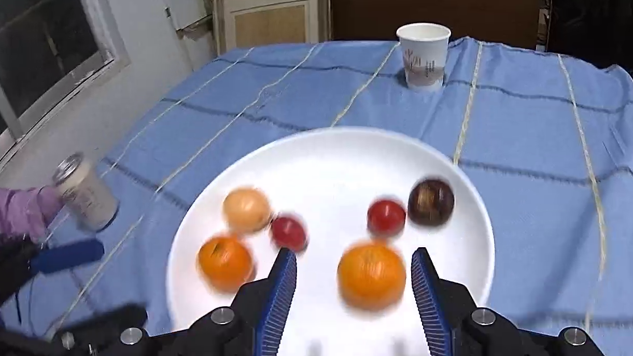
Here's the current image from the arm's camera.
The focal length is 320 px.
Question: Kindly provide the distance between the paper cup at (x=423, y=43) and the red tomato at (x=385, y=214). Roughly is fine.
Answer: ~246 millimeters

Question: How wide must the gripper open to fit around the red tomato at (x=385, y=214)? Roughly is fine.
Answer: ~30 millimeters

